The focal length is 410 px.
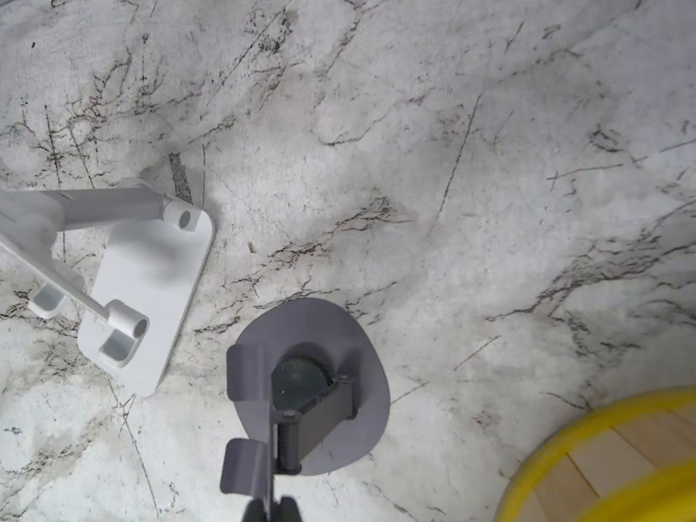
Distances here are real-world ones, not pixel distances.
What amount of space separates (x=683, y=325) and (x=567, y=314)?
0.037 metres

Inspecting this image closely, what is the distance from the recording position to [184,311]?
217 millimetres

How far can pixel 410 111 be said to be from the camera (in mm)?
205

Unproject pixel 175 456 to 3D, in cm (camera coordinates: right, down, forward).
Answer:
(-10.2, 10.8, 22.3)

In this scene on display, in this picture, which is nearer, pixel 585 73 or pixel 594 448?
pixel 594 448

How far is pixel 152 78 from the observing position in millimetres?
232

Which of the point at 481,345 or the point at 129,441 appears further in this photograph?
the point at 129,441

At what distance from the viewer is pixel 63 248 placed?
9.51 inches

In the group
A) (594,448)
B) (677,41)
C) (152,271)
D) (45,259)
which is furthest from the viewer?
(152,271)

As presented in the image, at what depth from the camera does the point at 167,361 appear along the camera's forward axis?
0.220 metres

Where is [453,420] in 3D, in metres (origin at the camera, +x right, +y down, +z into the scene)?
(0.046, 0.069, 0.197)

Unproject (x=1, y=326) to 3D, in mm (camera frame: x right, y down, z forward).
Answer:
(-248, 43, 252)

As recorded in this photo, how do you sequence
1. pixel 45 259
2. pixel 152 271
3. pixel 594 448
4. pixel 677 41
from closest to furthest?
pixel 45 259 → pixel 594 448 → pixel 677 41 → pixel 152 271

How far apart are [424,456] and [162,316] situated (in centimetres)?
15.3

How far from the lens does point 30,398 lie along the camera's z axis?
245 millimetres

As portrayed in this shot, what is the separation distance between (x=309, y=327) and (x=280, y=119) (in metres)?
0.102

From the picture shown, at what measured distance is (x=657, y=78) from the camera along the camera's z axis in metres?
0.188

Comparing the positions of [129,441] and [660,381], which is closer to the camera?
[660,381]

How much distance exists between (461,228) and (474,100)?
53 mm

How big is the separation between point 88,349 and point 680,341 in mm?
289

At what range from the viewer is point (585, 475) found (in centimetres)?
15.4

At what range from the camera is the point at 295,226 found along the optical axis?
0.699 ft

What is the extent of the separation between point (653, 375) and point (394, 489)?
114 mm
